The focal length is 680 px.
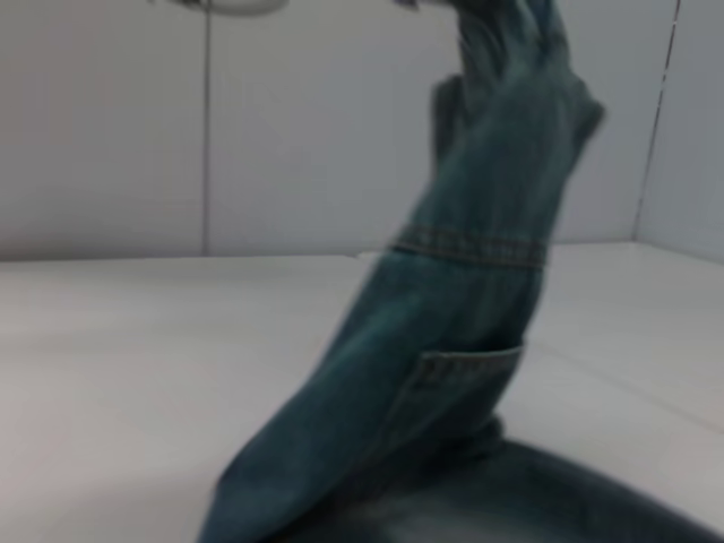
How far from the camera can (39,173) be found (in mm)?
694

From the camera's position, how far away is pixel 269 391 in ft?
1.521

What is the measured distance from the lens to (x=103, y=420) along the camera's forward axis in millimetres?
405

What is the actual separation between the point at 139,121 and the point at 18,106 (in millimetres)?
111

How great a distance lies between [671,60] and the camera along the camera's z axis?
1036mm

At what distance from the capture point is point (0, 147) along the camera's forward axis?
67.1cm

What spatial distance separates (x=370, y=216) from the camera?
0.872m

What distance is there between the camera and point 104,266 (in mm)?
722

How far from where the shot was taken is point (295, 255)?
2.775 feet

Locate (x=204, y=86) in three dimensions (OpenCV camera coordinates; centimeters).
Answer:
(-17.4, -19.7, 72.7)

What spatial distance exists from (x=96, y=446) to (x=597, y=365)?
393 mm

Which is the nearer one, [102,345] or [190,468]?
[190,468]

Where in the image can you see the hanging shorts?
[453,341]

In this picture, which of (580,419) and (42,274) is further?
(42,274)

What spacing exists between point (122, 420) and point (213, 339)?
146 millimetres

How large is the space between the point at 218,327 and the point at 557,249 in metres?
0.605

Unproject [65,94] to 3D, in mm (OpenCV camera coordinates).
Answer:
(-299, -175, 680)

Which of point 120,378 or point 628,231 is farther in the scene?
point 628,231
